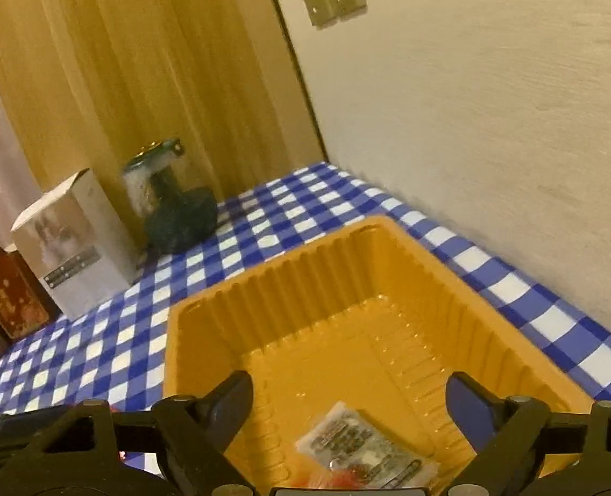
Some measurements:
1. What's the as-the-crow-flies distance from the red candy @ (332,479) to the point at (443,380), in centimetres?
Around 10.6cm, point to point.
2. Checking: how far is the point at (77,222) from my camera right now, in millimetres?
The depth is 519mm.
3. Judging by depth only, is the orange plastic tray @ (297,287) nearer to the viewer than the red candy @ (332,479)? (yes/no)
no
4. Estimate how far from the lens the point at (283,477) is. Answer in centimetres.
The depth is 23.5cm.
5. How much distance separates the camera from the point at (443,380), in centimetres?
It's about 25.7cm away.
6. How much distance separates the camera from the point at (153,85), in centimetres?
It's 60.9cm away.
